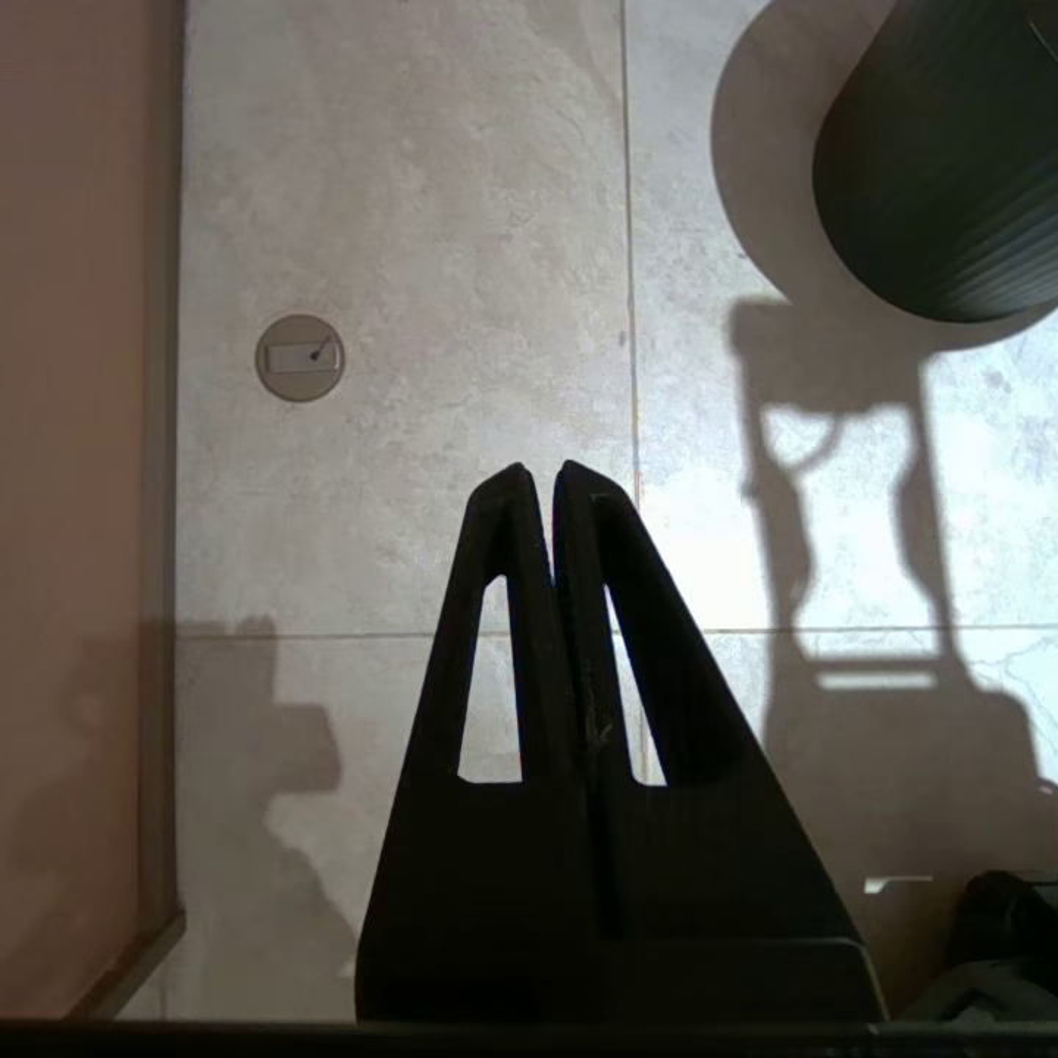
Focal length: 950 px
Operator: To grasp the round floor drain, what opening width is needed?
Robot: roughly 5.9 cm
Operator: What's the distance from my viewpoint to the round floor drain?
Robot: roughly 63.6 cm
